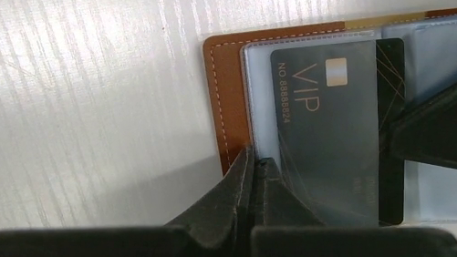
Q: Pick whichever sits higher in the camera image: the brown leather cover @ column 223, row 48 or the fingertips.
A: The brown leather cover @ column 223, row 48
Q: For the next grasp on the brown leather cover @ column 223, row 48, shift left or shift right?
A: Left
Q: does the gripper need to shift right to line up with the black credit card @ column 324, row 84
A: Yes
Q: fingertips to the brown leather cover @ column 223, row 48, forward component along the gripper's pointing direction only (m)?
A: 0.031m
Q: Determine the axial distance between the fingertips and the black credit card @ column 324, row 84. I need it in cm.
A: 2.4cm
